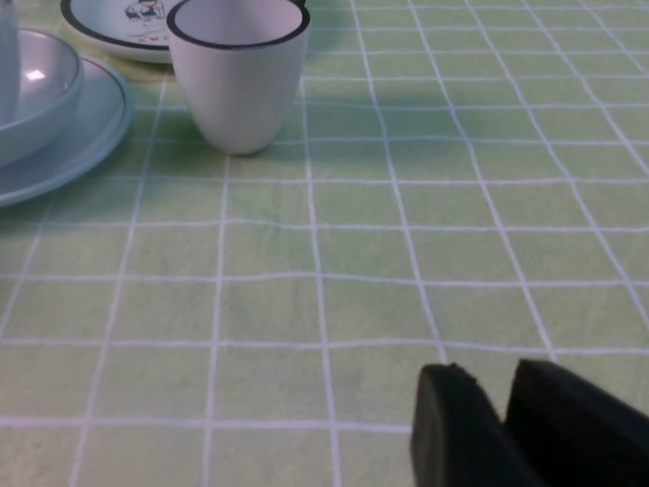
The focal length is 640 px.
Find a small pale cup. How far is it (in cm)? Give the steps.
Location: (237, 29)
Edge pixels: (175, 72), (301, 72)
Size in pixels = 301 - 175 = 126 px
True size ~ 6.9 cm
Depth = focal length * true size / size in pixels = 640 * 6.9 / 126 = 35.0 cm
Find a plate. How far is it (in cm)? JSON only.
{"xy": [114, 6], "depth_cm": 53.0}
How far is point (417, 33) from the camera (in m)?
0.502
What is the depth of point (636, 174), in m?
0.367
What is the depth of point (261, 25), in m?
0.374
